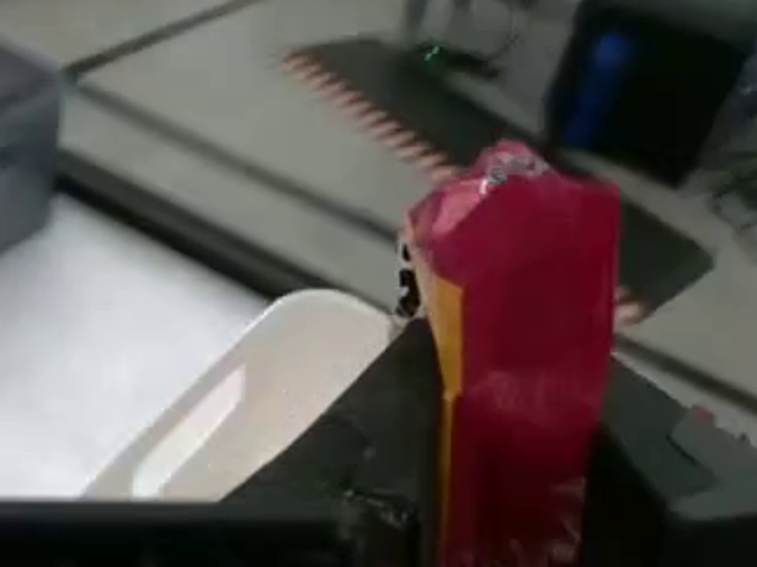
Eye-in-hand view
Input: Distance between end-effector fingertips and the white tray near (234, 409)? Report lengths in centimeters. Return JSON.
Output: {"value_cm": 18.4}
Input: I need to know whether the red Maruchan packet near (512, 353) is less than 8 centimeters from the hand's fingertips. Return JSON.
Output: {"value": true}
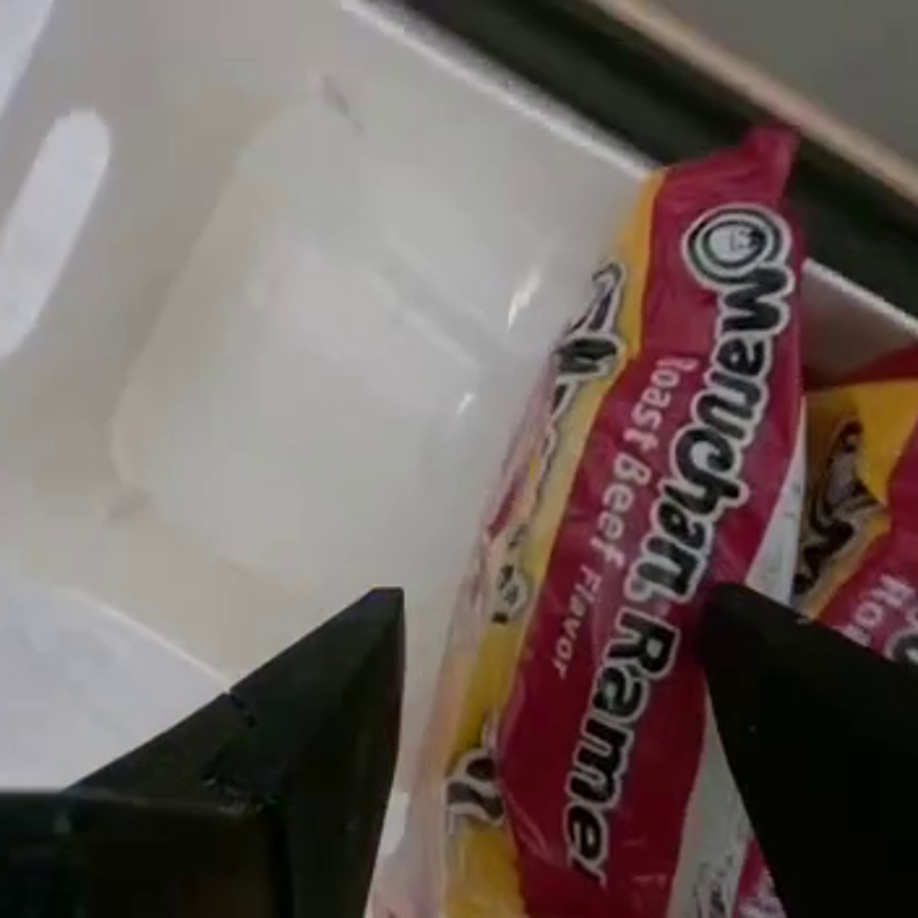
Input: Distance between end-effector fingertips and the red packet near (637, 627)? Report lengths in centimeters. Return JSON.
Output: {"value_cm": 1.1}
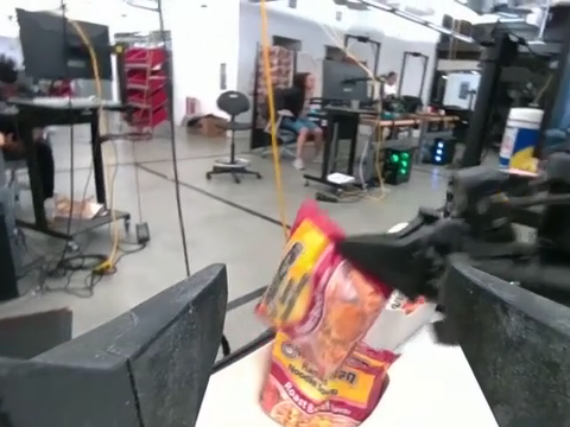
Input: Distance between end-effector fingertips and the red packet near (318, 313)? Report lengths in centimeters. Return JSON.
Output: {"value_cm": 24.3}
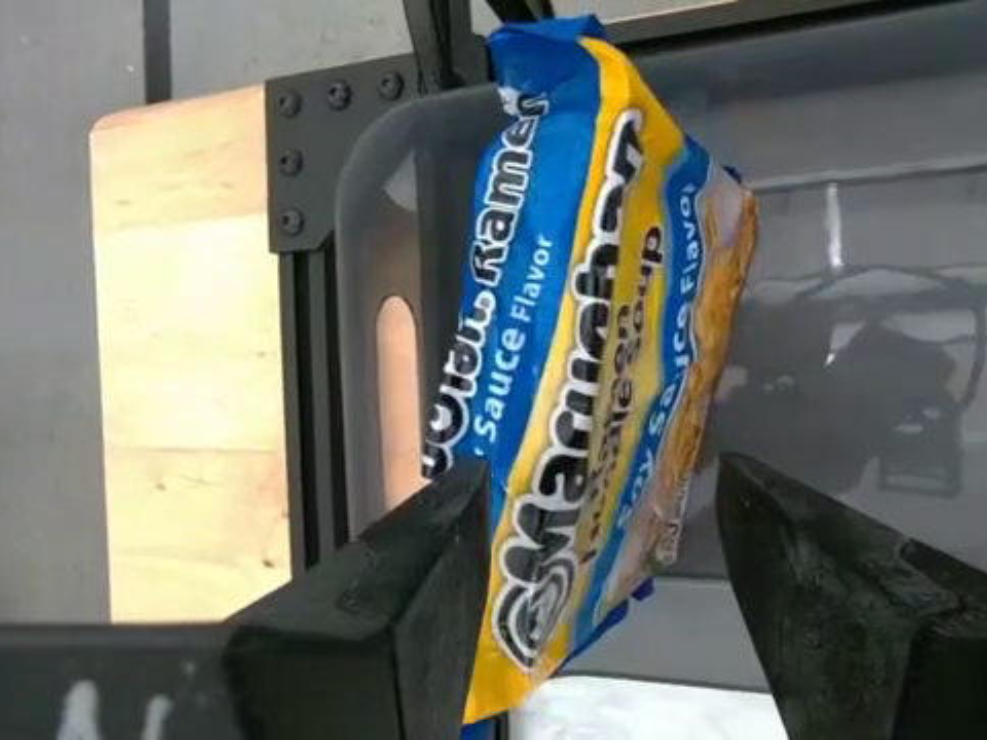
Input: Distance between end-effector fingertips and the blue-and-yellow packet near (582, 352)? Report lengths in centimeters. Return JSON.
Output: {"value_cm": 2.4}
